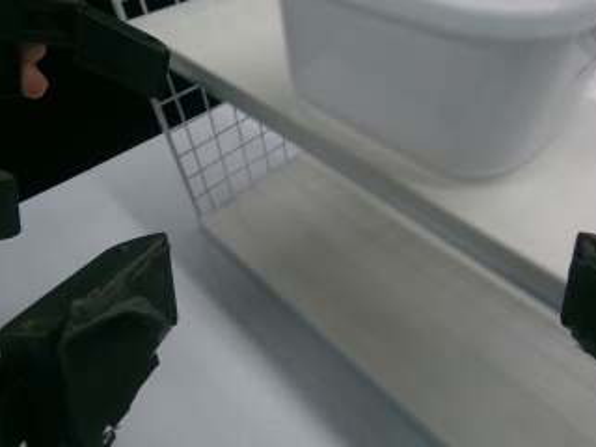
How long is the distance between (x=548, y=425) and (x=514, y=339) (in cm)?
6.0

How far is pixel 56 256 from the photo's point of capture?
1.331ft

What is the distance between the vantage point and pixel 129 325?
0.074 m

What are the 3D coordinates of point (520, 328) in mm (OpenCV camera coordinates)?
(170, 81, 295)

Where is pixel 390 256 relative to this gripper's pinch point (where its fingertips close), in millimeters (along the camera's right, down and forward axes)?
(63, 22, 241)

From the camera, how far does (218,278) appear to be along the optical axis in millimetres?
372

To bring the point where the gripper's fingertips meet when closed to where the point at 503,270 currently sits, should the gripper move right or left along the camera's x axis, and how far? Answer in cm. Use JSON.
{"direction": "right", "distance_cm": 5.6}

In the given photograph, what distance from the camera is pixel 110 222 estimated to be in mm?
430

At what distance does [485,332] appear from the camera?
11.66 inches

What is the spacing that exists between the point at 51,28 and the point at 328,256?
251 millimetres

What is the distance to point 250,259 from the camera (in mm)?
366

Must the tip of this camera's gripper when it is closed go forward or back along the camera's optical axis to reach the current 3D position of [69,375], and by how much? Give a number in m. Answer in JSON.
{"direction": "back", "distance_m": 0.050}

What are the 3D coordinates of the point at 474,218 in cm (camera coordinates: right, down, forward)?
(6.6, -0.2, 14.6)

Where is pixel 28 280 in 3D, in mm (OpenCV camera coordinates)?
(-244, 52, 389)

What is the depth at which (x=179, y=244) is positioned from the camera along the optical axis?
15.83 inches

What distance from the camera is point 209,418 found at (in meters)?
0.293

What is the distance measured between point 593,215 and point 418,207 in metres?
0.065

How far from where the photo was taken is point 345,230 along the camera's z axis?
1.240ft

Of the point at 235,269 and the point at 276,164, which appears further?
the point at 276,164

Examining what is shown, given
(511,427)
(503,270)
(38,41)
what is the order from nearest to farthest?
(503,270), (38,41), (511,427)

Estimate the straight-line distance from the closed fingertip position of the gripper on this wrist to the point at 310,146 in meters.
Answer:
0.092

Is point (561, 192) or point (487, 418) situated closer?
point (561, 192)

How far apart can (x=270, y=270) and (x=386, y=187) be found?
0.205 meters

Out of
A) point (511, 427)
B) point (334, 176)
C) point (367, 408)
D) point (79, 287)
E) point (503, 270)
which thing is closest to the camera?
point (79, 287)

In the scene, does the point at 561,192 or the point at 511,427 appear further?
the point at 511,427

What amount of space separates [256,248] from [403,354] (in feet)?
0.520

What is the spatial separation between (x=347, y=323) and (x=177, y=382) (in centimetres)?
13.5
